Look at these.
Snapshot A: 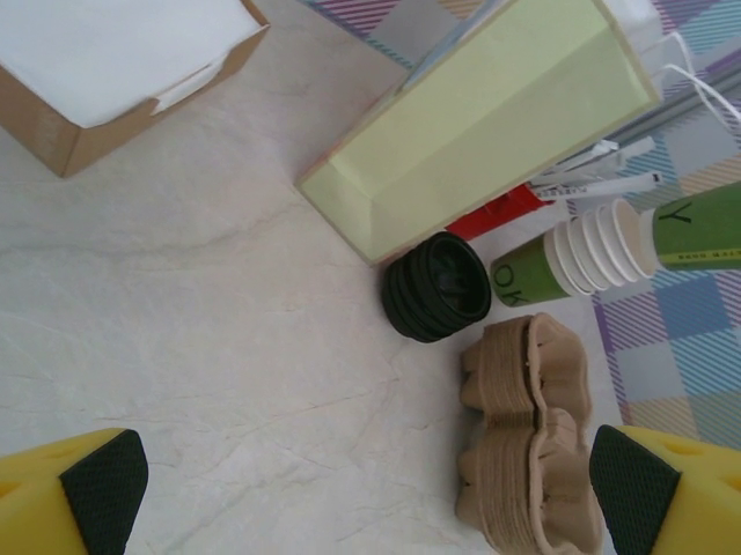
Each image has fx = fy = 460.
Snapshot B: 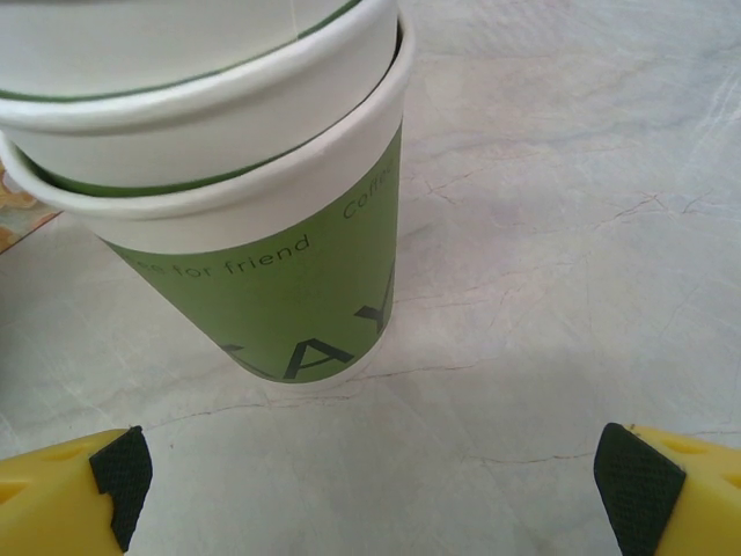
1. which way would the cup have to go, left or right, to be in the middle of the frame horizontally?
right
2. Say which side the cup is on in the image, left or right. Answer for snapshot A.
right
